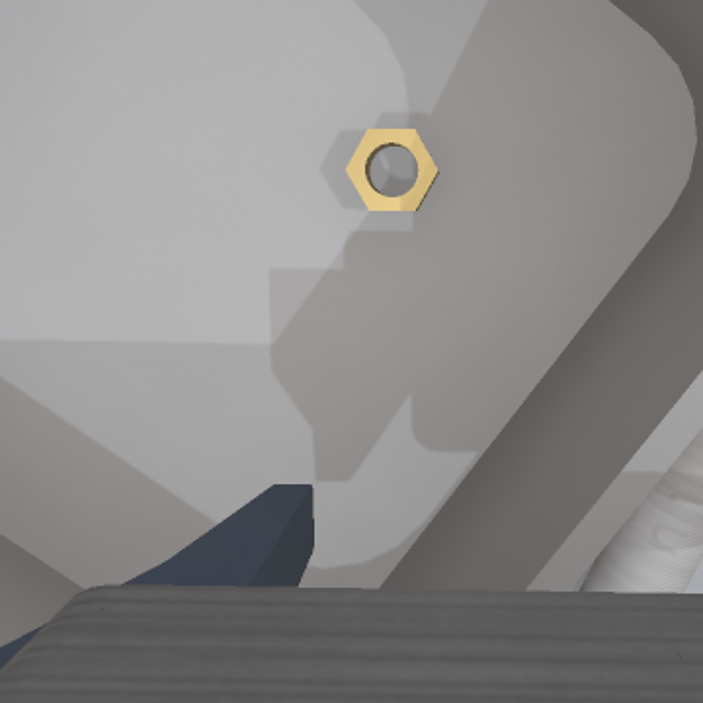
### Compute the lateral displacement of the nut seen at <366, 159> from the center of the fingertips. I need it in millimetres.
left: 28 mm

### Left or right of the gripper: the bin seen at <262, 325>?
left

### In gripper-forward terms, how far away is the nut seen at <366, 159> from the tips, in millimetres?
~11 mm

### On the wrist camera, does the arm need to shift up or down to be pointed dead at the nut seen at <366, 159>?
up

